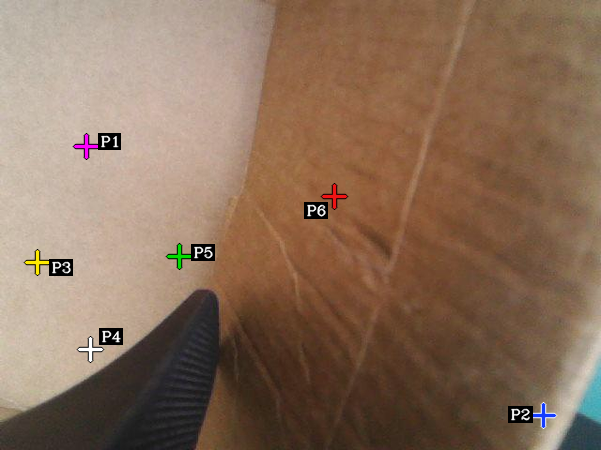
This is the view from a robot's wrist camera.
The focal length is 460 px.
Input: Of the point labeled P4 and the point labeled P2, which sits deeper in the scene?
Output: The point labeled P4
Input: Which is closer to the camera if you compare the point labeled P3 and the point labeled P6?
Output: The point labeled P6
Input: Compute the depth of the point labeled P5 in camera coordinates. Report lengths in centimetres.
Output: 15.9 cm
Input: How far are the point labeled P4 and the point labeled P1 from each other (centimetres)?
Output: 7.4 cm
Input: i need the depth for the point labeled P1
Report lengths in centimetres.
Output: 15.3 cm
